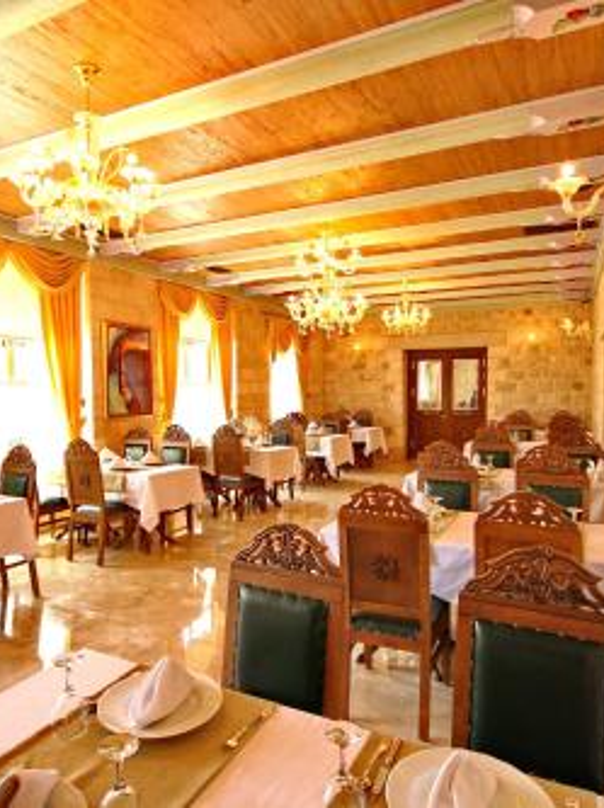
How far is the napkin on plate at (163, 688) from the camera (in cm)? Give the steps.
Edge pixels: (128, 724), (185, 667)
Actual size ≈ 18.6 cm
Apparent size = √((185 - 128)² + (724 - 667)²) = 81 px
Focal length ≈ 570 px
Distance from the camera = focal length · actual size / apparent size = 570 · 18.6 / 81 = 130.9 cm
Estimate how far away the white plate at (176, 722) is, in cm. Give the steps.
Edge pixels: (96, 705), (223, 703)
Actual size ≈ 29.8 cm
Apparent size = √((223 - 96)² + (705 - 703)²) = 127 px
Distance from the camera = focal length · actual size / apparent size = 570 · 29.8 / 127 = 133.7 cm
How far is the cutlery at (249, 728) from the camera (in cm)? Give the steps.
Edge pixels: (227, 750), (271, 706)
Actual size ≈ 14.2 cm
Apparent size = √((271 - 227)² + (750 - 706)²) = 62 px
Distance from the camera = focal length · actual size / apparent size = 570 · 14.2 / 62 = 130.5 cm
